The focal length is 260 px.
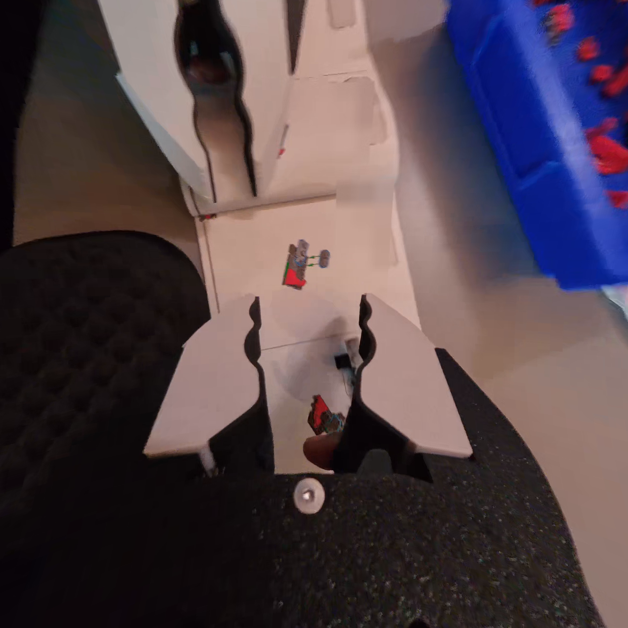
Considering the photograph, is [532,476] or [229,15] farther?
[229,15]

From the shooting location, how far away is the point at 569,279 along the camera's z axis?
0.450ft

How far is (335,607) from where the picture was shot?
0.038 m

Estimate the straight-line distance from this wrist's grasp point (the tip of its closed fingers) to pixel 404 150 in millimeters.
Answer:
119

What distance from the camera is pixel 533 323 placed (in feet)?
0.557

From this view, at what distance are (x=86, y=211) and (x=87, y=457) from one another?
0.466ft

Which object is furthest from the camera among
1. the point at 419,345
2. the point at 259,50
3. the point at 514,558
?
the point at 259,50

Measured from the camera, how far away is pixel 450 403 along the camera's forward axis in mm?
71

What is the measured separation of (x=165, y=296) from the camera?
145 millimetres

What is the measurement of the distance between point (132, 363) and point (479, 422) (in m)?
0.158

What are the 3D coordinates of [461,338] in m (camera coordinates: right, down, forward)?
(0.093, 0.015, 0.167)

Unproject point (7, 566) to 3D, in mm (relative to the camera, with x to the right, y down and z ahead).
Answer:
(-151, 124, 130)

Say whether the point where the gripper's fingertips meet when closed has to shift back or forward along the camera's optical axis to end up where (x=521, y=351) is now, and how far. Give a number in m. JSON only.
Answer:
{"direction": "forward", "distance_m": 0.024}

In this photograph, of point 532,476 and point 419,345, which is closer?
point 532,476

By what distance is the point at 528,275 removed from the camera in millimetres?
172

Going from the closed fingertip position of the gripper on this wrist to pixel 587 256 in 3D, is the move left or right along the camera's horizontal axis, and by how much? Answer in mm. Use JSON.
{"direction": "right", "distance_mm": 132}

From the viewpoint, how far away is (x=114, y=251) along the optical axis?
5.74 inches

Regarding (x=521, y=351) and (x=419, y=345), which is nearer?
(x=419, y=345)

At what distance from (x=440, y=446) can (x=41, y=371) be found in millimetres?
189

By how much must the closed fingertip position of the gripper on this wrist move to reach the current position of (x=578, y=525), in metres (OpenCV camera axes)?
(0.164, 0.139, 0.018)

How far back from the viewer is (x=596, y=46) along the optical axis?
0.179m

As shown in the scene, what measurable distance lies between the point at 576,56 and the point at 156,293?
31.2cm

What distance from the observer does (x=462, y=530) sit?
0.149ft

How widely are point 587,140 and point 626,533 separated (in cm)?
24.5

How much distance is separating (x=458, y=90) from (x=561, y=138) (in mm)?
91

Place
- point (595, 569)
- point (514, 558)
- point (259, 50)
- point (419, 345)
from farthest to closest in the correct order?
point (595, 569)
point (259, 50)
point (419, 345)
point (514, 558)

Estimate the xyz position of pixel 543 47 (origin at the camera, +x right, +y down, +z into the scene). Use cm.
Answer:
(10.8, -12.5, 12.4)
